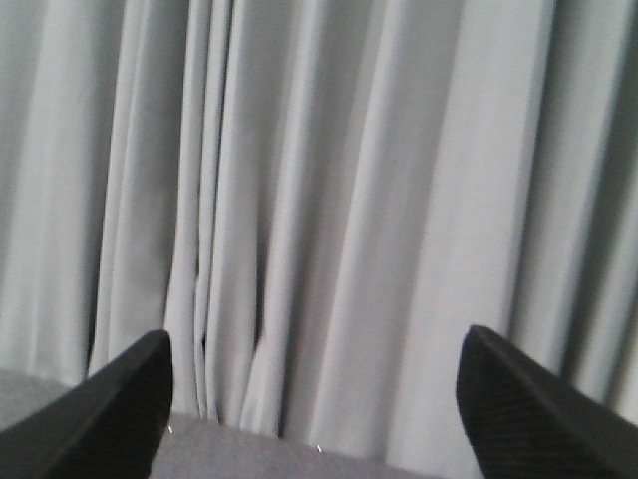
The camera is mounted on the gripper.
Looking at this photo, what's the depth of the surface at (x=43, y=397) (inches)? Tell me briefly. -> It's about 28.9 inches away.
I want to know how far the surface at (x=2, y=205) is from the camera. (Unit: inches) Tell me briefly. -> Approximately 31.9 inches.
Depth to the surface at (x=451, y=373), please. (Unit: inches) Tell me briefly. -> 25.7 inches, roughly.
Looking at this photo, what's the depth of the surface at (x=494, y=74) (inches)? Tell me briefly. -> Depth: 23.8 inches.
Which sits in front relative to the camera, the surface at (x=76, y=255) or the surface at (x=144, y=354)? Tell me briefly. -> I'd say the surface at (x=144, y=354).
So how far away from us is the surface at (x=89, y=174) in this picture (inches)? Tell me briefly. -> The depth is 29.4 inches.
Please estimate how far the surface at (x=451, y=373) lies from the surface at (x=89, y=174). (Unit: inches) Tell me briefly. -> Looks like 23.7 inches.
